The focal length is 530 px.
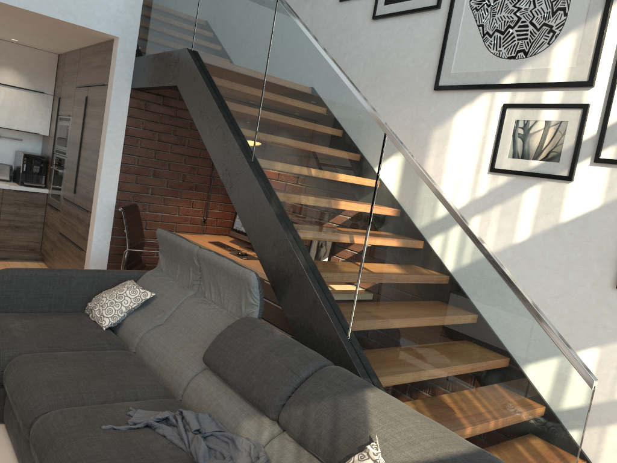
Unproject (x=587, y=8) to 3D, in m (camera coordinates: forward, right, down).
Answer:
(2.83, 1.47, -1.18)

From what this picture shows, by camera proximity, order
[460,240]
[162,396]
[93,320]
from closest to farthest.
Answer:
[460,240] → [162,396] → [93,320]

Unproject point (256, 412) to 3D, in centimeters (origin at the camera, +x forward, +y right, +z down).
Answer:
(225, -22, 76)

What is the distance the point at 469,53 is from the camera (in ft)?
11.1

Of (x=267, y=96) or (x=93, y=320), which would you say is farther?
(x=93, y=320)

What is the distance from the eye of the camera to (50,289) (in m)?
3.37

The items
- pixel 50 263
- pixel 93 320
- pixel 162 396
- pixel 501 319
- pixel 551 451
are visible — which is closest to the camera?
pixel 551 451

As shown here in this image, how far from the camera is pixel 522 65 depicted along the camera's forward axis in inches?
122

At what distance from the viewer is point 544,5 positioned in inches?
119

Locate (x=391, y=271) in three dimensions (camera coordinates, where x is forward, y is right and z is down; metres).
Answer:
(2.25, 0.35, 0.17)

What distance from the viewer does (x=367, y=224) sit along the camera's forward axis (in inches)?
93.8

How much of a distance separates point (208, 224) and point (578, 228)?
3.58 m

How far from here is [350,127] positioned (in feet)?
8.23

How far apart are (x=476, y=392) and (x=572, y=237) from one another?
4.38 ft

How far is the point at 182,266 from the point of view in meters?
3.45

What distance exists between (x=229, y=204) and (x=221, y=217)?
16cm

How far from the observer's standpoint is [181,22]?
4.09 meters

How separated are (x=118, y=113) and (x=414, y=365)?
3.66 meters

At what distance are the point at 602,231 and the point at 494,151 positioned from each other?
2.55 ft

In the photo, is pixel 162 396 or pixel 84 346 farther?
pixel 84 346

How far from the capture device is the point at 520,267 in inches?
120

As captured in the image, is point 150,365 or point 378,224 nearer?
point 378,224

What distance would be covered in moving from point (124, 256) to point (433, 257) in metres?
3.10
